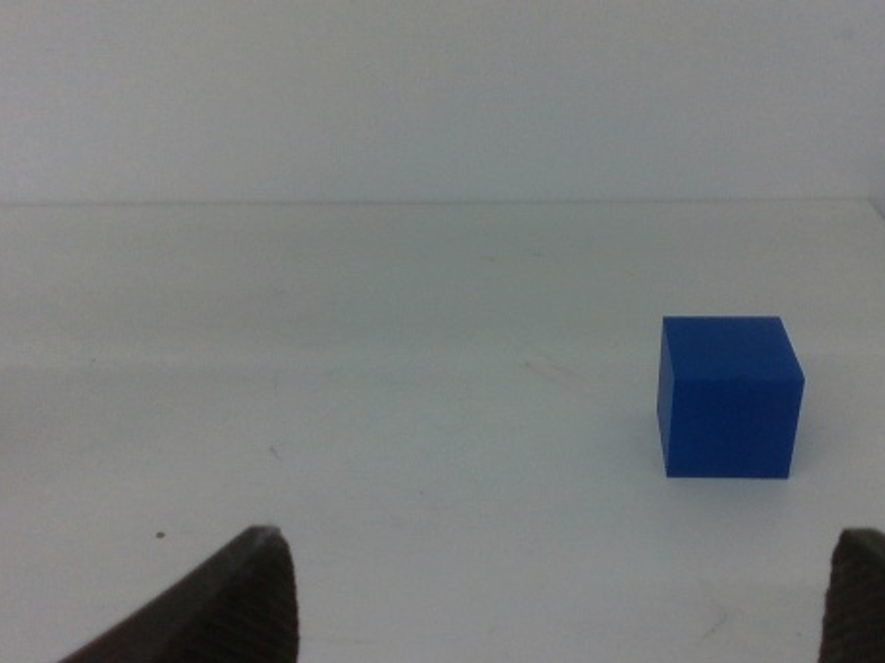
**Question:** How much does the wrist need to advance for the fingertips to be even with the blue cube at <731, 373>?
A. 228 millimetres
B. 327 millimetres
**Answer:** A. 228 millimetres

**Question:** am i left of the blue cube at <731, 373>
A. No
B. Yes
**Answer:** B. Yes

